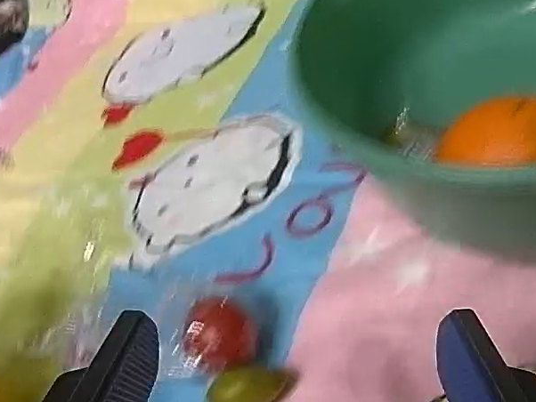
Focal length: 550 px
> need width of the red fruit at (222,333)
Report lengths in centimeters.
around 2.9 cm
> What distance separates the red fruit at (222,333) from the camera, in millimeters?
around 202 mm
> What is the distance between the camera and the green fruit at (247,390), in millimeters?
around 190 mm
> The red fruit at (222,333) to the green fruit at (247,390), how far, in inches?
around 1.0 in
